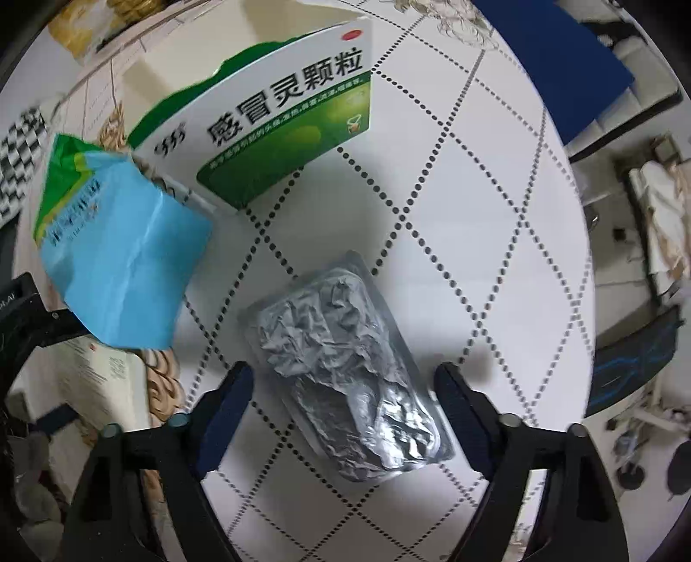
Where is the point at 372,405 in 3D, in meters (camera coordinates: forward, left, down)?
(0.108, -0.011, 0.048)

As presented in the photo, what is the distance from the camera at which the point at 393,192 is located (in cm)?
11.6

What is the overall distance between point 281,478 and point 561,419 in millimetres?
170

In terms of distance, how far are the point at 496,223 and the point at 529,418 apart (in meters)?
0.109

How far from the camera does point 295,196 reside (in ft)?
0.386

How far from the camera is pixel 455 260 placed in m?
0.116

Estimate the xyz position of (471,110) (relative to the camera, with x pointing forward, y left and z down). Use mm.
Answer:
(113, -70, -104)

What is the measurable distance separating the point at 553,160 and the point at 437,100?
0.081 metres

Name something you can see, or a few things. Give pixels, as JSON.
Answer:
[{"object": "crumpled foil blister pack", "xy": [346, 368]}]

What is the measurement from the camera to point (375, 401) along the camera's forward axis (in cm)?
10.9

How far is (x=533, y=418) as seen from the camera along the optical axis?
11.4cm

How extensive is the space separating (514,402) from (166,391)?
0.641 feet

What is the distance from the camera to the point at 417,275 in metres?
0.115

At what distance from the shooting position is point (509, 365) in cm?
11.5

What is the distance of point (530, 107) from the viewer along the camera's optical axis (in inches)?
4.43
